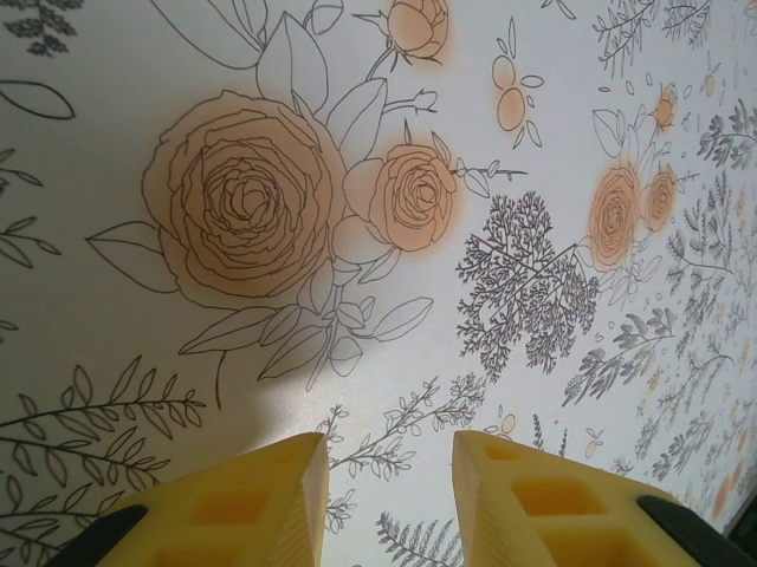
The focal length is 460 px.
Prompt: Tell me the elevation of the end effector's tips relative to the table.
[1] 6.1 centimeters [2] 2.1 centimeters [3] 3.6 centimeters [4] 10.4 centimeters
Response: 2

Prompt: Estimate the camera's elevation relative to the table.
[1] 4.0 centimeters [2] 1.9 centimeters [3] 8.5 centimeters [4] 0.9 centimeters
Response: 3

